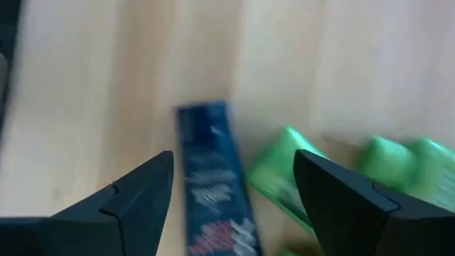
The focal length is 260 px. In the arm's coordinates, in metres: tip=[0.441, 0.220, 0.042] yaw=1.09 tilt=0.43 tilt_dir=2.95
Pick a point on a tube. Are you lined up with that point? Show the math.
Tube: at (212, 186)
Spot straight below the gripper: (242, 159)
Error right in the image: about -0.015 m
Error up in the image: about -0.014 m
Image right, in the arm's axes = (cos(yaw), sin(yaw)) = (cos(1.09), sin(1.09)) = (0.462, 0.887)
Image up, in the arm's axes = (-sin(yaw), cos(yaw)) = (-0.887, 0.462)
Move = error right * image right + error up * image up = -0.015 * (0.462, 0.887) + (-0.014) * (-0.887, 0.462) = (0.005, -0.020) m
New position = tip + move = (0.441, 0.220) + (0.005, -0.020) = (0.446, 0.200) m
Distance to move = sqrt(0.005^2 + (-0.020)^2) = 0.021 m
Lined up (within 0.02 m)? 0.021 >= 0.02, so no
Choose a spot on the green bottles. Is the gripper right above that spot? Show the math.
Green bottles: at (281, 170)
Spot straight below the gripper: (242, 159)
Error right in the image: about 0.018 m
Error up in the image: about -0.004 m
Image right, in the arm's axes = (cos(yaw), sin(yaw)) = (cos(1.09), sin(1.09)) = (0.462, 0.887)
Image up, in the arm's axes = (-sin(yaw), cos(yaw)) = (-0.887, 0.462)
Move = error right * image right + error up * image up = 0.018 * (0.462, 0.887) + (-0.004) * (-0.887, 0.462) = (0.012, 0.014) m
New position = tip + move = (0.441, 0.220) + (0.012, 0.014) = (0.453, 0.234) m
Distance to move = sqrt(0.012^2 + 0.014^2) = 0.018 m
Lined up (within 0.02 m)? 0.018 < 0.02, so yes
